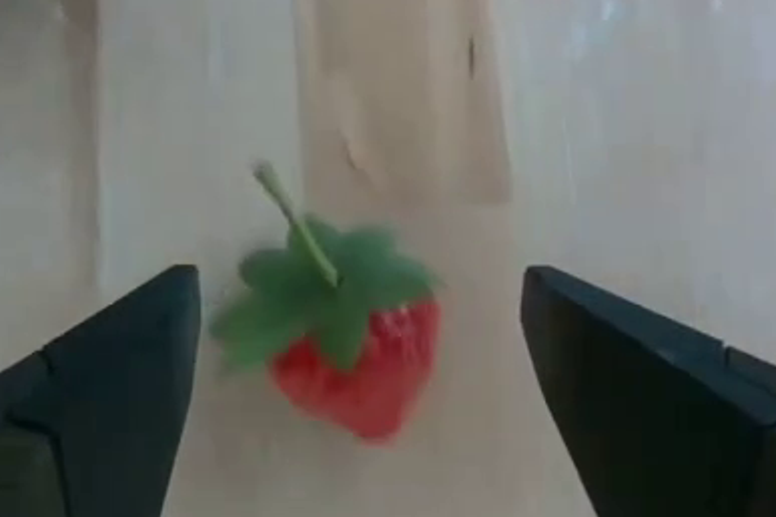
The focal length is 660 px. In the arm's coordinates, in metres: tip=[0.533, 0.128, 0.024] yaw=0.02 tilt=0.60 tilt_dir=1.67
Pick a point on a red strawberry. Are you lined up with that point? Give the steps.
Red strawberry: at (351, 349)
Where the gripper would land if it went straight down: (378, 302)
Gap right in the image ≈ -0.005 m
Gap up in the image ≈ -0.009 m
Image right, in the arm's axes = (cos(yaw), sin(yaw)) = (cos(0.02), sin(0.02)) = (1.000, 0.020)
Image up, in the arm's axes = (-sin(yaw), cos(yaw)) = (-0.020, 1.000)
Move = gap right × image right + gap up × image up = -0.005 × (1.000, 0.020) + (-0.009) × (-0.020, 1.000) = (-0.005, -0.009) m
New position = tip + move = (0.533, 0.128) + (-0.005, -0.009) = (0.528, 0.119) m
Distance to move = √((-0.005)² + (-0.009)²) = 0.010 m
Lined up (within 0.02 m)? 0.010 < 0.02, so yes
